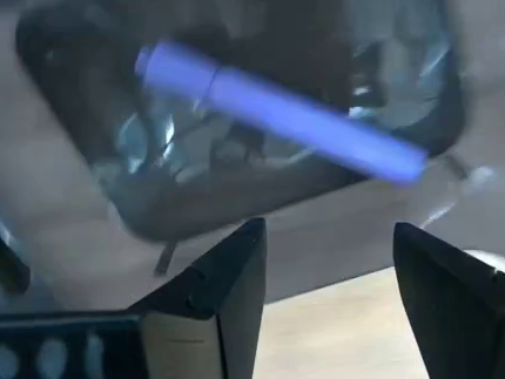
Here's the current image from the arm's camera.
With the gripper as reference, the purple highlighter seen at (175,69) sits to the left.
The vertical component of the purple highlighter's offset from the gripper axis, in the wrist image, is 4.1 centimetres up.
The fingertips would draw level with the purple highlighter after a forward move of 7.0 centimetres.
